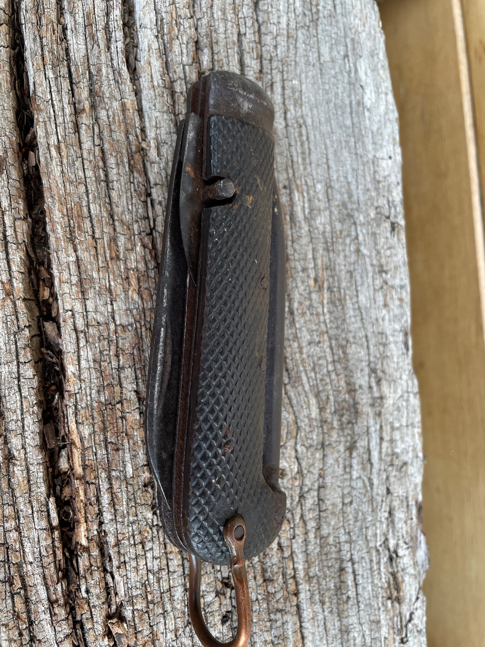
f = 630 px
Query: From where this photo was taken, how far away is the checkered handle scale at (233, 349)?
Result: 14.3 cm
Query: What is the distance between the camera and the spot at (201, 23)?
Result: 17.2 cm
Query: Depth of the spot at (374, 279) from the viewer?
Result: 19.2 cm
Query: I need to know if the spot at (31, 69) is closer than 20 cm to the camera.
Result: Yes
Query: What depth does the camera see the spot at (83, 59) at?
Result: 15.9 cm
